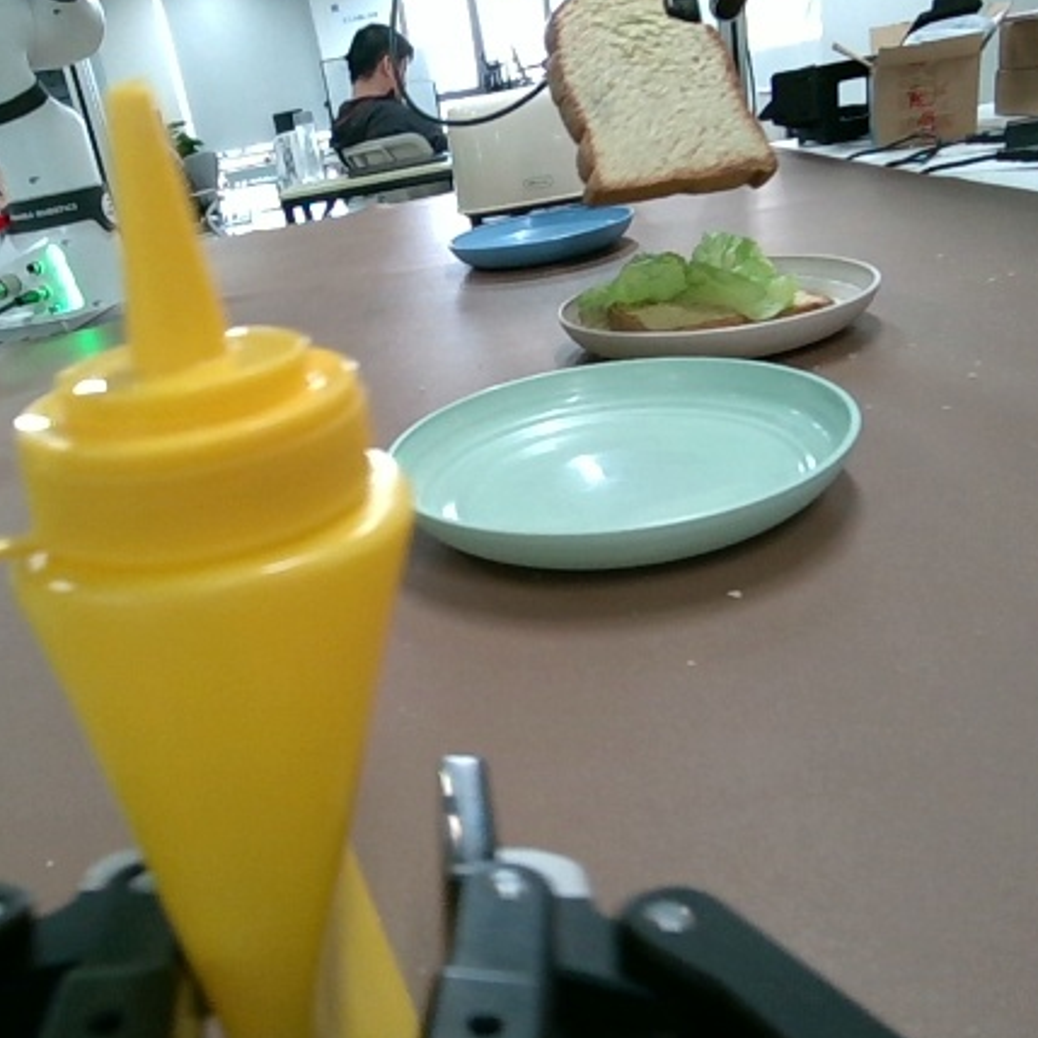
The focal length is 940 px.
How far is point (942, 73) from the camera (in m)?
1.253
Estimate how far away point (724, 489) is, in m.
0.374
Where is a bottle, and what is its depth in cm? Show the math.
Position in the image: (209, 574)
Opposite edges: (29, 538), (390, 604)
Size in pixels = √((390 - 29)² + (604 - 538)²) = 367 px
True size ≈ 2.9 cm
Depth = focal length × true size / size in pixels = 940 × 2.9 / 367 = 7.4 cm
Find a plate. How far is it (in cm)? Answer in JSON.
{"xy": [606, 465], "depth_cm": 42.0}
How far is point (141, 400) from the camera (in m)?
0.066
